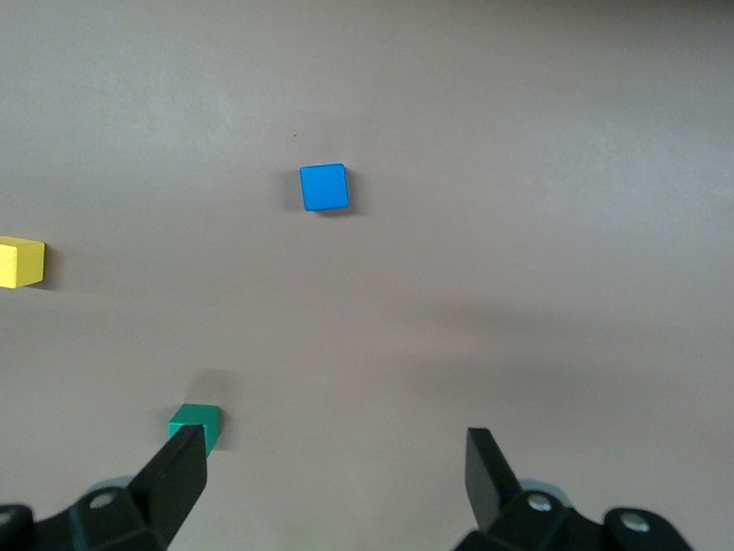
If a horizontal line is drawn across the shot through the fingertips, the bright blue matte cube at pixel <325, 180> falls above it.
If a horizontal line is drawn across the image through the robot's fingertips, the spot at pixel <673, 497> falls below it.
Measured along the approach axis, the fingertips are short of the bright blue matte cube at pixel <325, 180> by 14 inches.
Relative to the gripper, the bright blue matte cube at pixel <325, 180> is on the left.
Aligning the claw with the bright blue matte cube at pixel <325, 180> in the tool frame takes 1 inch to the left and 5 inches up.
